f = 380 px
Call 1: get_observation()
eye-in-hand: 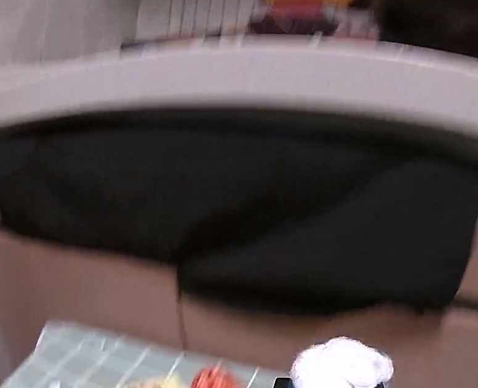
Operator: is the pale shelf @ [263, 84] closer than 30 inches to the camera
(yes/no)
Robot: yes
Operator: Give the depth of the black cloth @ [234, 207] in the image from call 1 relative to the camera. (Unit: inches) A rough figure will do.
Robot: 14 inches or so.
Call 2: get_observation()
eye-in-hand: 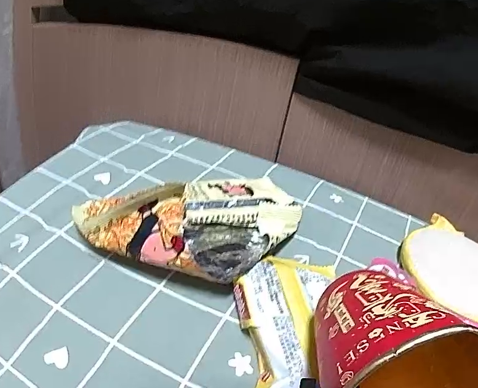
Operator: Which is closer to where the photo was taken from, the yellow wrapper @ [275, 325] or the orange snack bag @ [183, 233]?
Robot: The yellow wrapper is the nearer one.
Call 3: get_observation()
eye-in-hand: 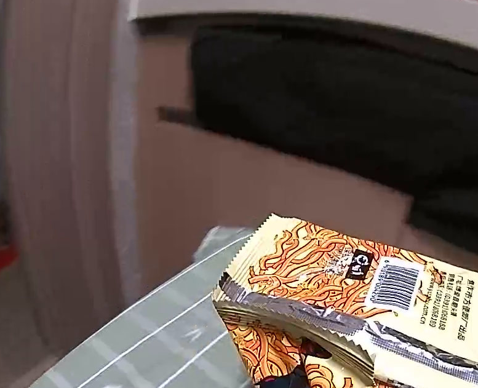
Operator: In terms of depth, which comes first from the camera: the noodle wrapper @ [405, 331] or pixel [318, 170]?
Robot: Closer: the noodle wrapper @ [405, 331]
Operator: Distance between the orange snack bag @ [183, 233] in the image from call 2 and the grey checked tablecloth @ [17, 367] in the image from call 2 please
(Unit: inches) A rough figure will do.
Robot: That's roughly 5 inches.
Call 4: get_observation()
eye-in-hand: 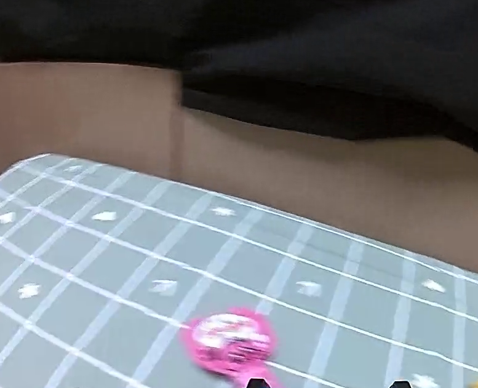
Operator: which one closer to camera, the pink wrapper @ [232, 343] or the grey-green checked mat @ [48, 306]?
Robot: Pretty sure it's the pink wrapper.
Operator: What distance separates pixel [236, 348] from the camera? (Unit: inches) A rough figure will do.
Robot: Around 8 inches.
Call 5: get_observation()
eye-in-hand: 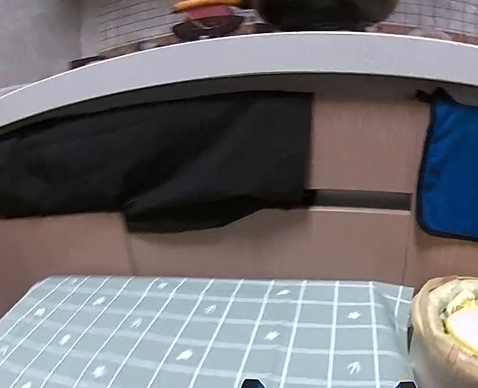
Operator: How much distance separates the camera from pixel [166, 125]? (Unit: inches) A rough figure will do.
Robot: About 21 inches from the camera.
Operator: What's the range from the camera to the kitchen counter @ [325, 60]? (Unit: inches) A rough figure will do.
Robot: I'd say 17 inches.
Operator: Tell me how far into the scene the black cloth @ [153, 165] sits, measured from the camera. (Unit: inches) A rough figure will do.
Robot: It's 21 inches away.
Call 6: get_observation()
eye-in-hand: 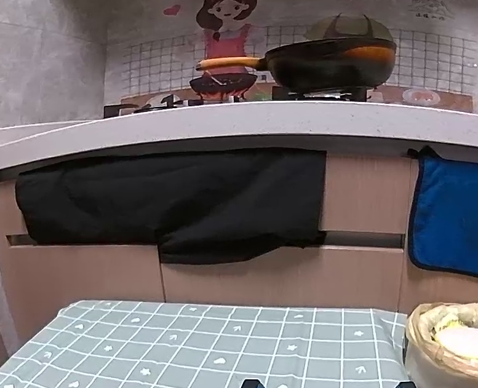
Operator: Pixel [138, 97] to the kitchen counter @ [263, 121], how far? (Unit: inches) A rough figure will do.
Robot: My estimate is 33 inches.
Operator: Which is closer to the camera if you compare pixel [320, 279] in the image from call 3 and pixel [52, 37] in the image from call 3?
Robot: Going with pixel [320, 279] in the image from call 3.
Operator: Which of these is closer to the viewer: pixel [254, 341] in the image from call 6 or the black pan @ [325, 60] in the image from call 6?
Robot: I'd say pixel [254, 341] in the image from call 6.
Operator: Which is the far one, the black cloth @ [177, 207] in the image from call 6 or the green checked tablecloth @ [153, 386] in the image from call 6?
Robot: the black cloth
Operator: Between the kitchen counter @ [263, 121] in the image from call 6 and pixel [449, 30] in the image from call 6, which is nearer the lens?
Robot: The kitchen counter @ [263, 121] in the image from call 6 is in front.
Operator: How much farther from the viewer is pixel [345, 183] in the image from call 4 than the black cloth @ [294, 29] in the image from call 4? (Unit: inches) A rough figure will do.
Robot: Looks like 2 inches.
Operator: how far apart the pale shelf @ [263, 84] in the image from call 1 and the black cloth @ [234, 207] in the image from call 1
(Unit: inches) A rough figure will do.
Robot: approx 5 inches
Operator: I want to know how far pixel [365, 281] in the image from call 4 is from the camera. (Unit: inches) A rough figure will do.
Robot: Maybe 11 inches.
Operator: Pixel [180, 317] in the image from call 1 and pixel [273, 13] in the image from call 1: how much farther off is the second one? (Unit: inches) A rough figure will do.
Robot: That's about 17 inches.
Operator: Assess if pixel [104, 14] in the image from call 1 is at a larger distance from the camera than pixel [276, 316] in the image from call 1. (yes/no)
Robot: yes
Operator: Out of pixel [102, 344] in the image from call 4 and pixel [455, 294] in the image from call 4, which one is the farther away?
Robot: Pixel [455, 294] in the image from call 4 is the farther one.
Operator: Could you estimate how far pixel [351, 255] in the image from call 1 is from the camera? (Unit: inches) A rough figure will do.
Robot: Its depth is about 12 inches.
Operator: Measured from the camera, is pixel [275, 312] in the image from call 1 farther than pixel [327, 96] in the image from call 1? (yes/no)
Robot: yes
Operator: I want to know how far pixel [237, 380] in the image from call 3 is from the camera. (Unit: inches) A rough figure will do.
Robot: It's roughly 11 inches from the lens.
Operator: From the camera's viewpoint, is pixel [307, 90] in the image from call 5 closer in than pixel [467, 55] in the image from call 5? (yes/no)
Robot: no
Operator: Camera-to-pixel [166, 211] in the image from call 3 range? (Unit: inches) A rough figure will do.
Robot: I'd say 27 inches.
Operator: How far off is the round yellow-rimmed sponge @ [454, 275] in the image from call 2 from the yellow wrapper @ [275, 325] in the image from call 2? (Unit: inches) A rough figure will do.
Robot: Around 6 inches.
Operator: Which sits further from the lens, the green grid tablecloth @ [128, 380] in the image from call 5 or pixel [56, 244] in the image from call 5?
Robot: I'd go with pixel [56, 244] in the image from call 5.
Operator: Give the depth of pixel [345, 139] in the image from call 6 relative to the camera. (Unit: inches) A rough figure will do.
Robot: Looks like 23 inches.
